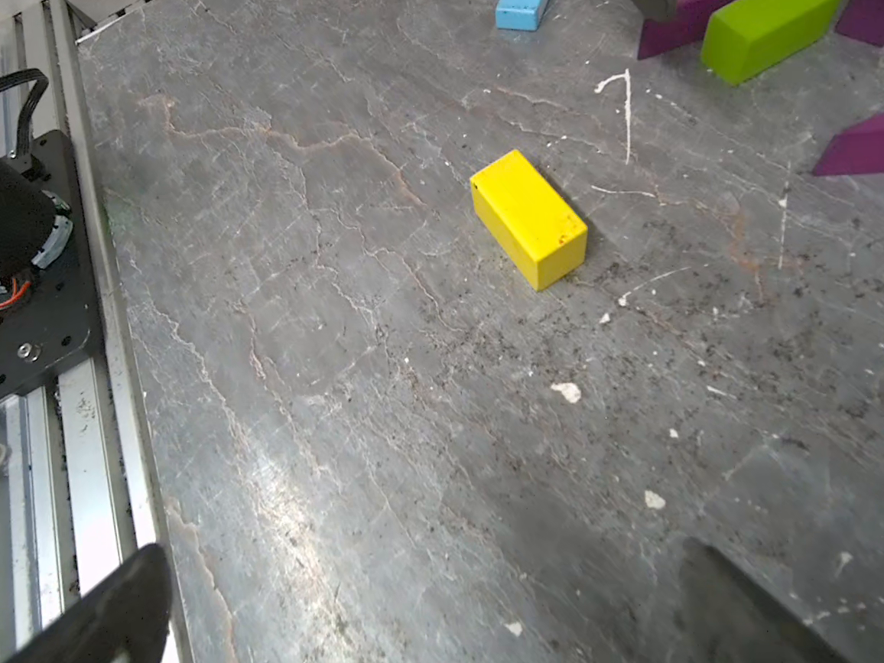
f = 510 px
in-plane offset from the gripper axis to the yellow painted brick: Right: 4.2 cm; up: 0.0 cm.
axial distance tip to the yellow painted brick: 16.7 cm.
